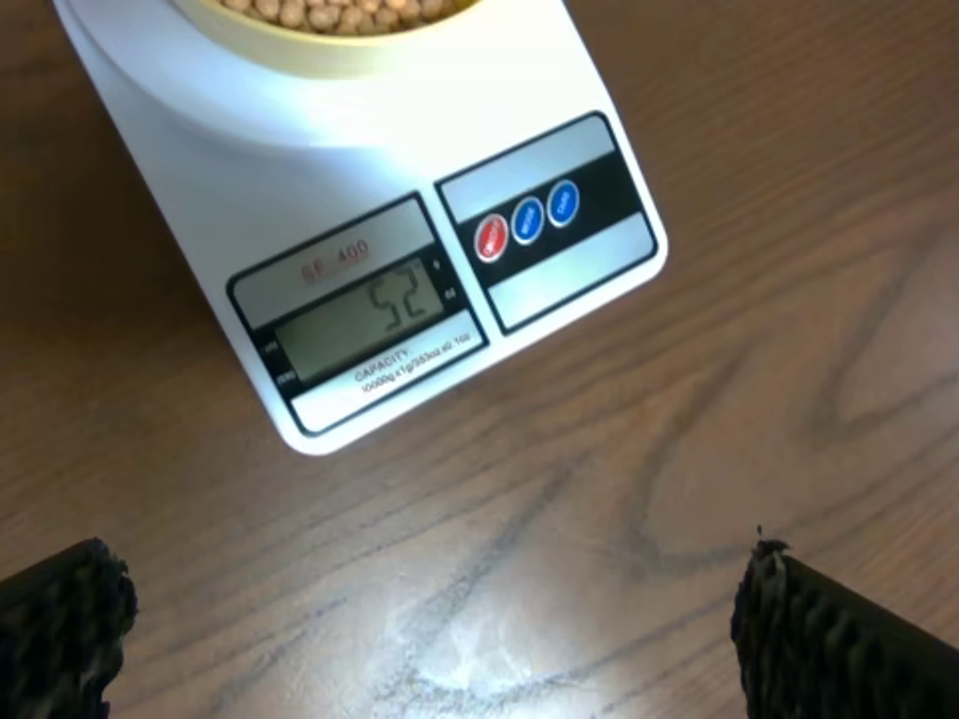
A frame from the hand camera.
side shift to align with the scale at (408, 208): left by 1.1 cm
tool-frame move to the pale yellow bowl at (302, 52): left by 3.4 cm / up by 7.0 cm / forward by 10.3 cm
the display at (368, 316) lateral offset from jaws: left by 2.3 cm
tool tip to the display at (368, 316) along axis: 12.0 cm
